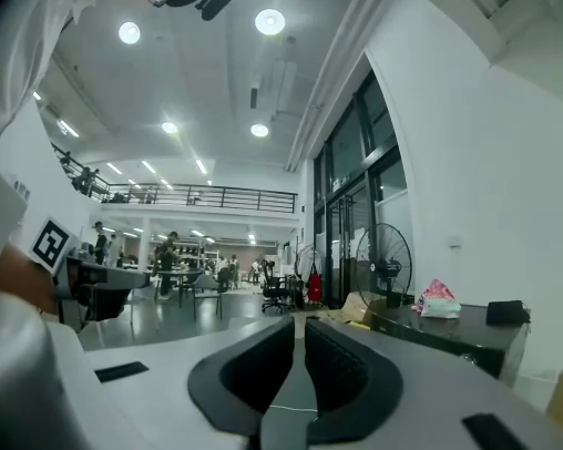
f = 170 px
Q: Which of the standing fan at pixel x=381, y=262 and the point at x=313, y=203 is at the front, depth-wise? Format: JSON
A: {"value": "standing fan at pixel x=381, y=262"}
Q: Please report the distance between the lens and the point at x=235, y=130. In cm, please. Format: JSON
A: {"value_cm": 503}
Q: Guess how far the point at x=421, y=149 is from the lens. In cm, please. Format: JSON
A: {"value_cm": 115}
